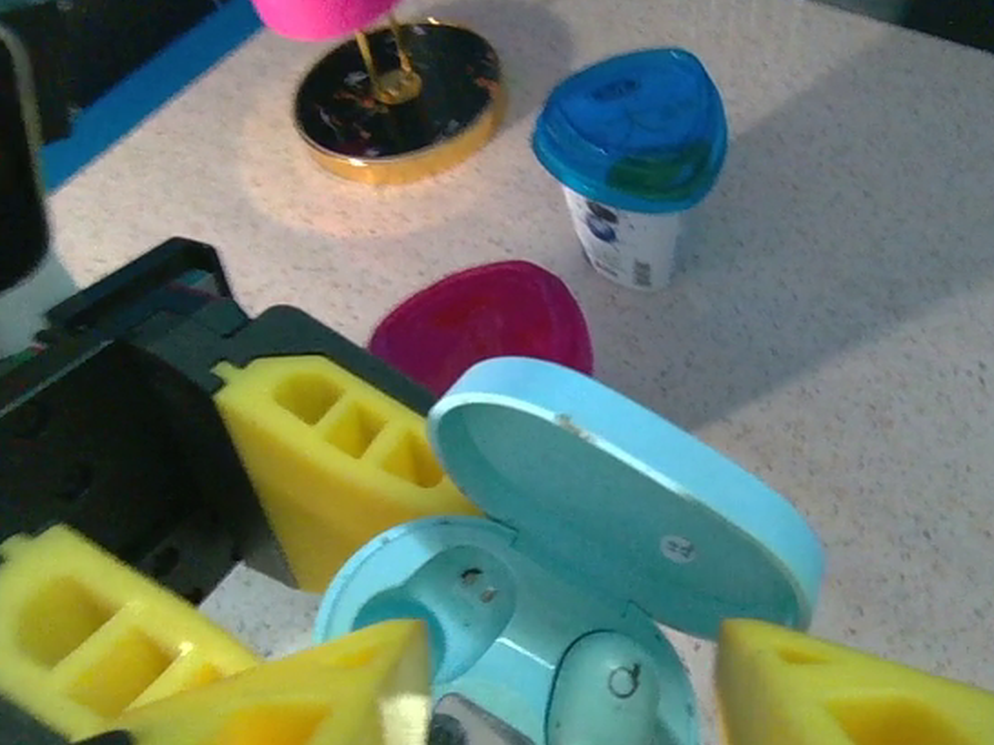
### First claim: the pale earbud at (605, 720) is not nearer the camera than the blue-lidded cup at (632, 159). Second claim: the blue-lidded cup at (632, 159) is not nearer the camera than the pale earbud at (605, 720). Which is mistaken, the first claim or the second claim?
The first claim

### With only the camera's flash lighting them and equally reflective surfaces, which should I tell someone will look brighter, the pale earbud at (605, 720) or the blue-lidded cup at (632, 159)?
The pale earbud

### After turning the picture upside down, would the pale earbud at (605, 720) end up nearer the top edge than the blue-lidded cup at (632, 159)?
Yes

